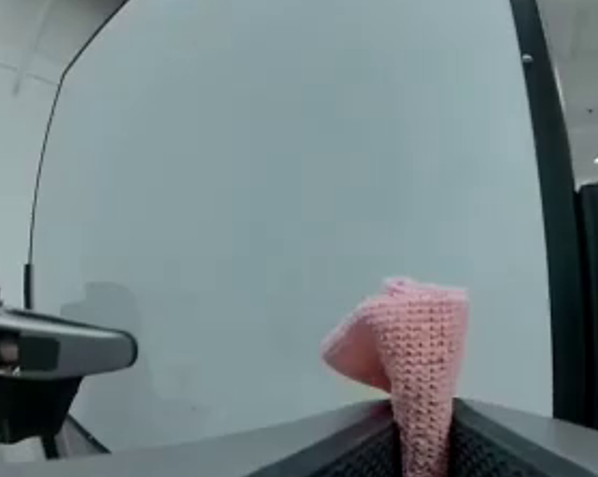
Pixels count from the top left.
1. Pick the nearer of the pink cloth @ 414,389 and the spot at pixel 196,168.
pink cloth @ 414,389
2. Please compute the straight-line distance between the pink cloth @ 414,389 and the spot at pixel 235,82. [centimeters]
35.5
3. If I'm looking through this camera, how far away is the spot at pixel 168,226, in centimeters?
40.0
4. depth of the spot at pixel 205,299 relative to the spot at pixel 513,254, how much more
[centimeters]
18.2
